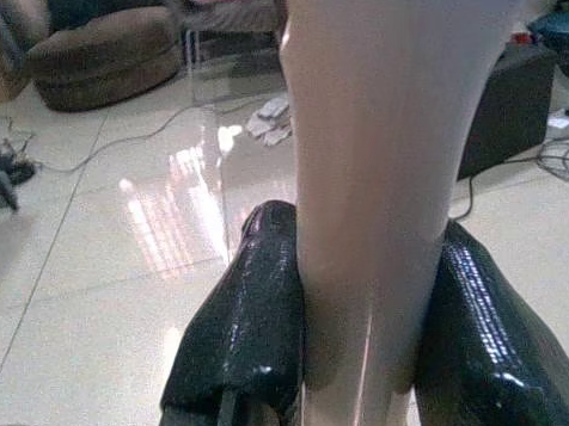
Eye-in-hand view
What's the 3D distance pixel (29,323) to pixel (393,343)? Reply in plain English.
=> The distance of pixel (29,323) from pixel (393,343) is about 50.4 inches.
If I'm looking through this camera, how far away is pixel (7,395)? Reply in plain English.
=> The range from the camera to pixel (7,395) is 40.3 inches.
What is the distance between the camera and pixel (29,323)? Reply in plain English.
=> The z-distance from the camera to pixel (29,323) is 46.3 inches.
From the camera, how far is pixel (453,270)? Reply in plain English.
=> The distance between the camera and pixel (453,270) comes out to 2.7 inches.
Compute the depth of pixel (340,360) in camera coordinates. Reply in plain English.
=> The range from the camera to pixel (340,360) is 3.0 inches.
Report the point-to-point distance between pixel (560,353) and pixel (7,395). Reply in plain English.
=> The Euclidean distance from pixel (560,353) to pixel (7,395) measures 46.3 inches.
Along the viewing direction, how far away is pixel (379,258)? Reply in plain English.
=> The camera is separated from pixel (379,258) by 2.4 inches.
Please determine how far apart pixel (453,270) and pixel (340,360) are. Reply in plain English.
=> The 3D distance between pixel (453,270) and pixel (340,360) comes to 0.9 inches.
